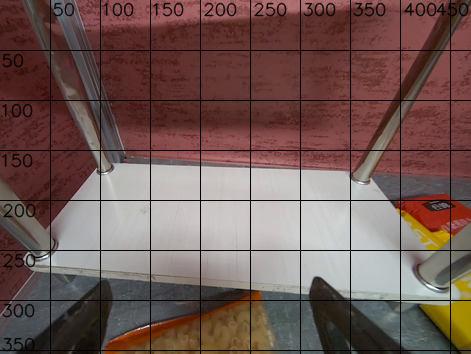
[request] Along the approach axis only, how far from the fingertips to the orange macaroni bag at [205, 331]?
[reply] 2.3 inches
